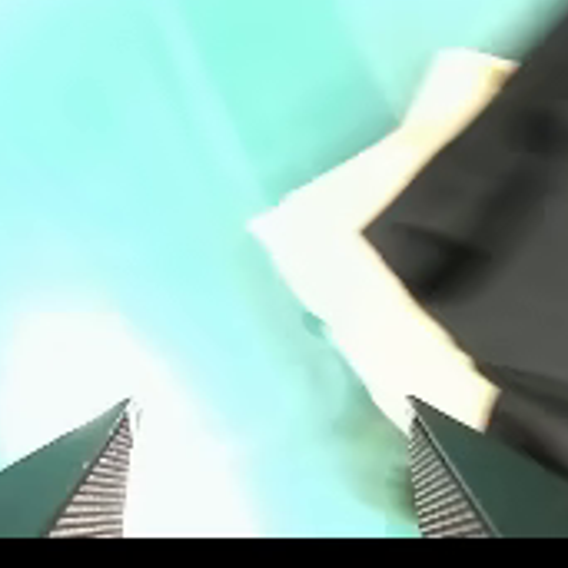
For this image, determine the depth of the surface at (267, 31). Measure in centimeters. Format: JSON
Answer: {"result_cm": 42.0}
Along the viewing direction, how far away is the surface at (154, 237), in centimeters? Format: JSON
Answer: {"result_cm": 43.0}
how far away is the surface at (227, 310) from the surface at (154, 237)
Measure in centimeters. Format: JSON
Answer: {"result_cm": 5.9}
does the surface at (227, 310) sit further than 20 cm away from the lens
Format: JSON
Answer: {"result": true}
